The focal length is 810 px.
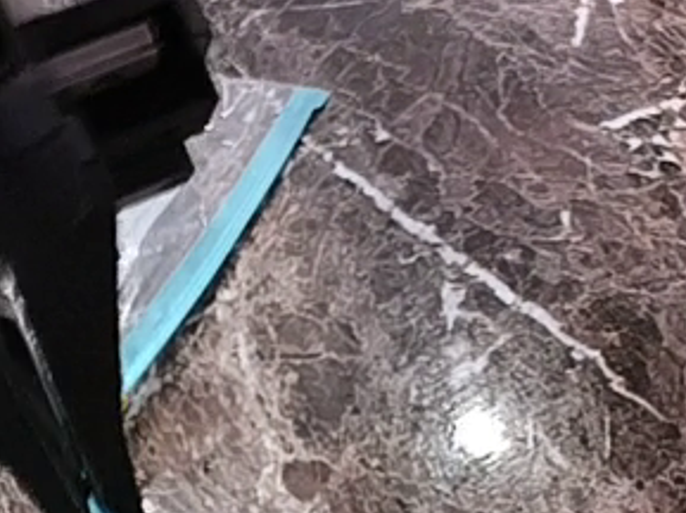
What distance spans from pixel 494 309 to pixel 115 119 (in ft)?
0.582

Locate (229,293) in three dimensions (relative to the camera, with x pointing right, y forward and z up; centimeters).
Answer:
(-4.6, 32.5, -1.5)

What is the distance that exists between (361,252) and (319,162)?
5.7cm

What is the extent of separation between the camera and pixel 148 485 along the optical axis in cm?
27.9

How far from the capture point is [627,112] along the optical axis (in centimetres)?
32.8

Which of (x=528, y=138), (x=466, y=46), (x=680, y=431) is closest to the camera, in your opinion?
(x=680, y=431)

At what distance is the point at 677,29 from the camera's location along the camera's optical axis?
351mm

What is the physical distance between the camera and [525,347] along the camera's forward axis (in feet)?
0.902

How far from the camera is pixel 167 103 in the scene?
0.482 ft

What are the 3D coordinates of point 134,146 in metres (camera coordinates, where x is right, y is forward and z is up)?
(-0.040, 0.155, 0.022)

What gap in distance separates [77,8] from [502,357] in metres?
0.192

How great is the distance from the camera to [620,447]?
244mm

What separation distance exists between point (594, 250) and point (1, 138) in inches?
10.50

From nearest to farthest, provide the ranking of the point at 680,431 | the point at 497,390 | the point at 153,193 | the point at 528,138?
the point at 153,193 → the point at 680,431 → the point at 497,390 → the point at 528,138

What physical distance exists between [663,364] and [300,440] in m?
0.127

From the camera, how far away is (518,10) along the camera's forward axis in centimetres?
38.7

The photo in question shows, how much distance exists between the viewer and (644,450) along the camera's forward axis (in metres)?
0.241

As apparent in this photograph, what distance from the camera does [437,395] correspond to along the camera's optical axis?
10.73 inches

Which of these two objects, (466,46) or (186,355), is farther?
(466,46)

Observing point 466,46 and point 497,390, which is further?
point 466,46

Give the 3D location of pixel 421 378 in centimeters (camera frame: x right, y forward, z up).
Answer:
(2.7, 27.8, -4.1)

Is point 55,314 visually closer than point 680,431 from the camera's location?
Yes

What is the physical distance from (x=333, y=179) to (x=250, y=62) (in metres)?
0.107
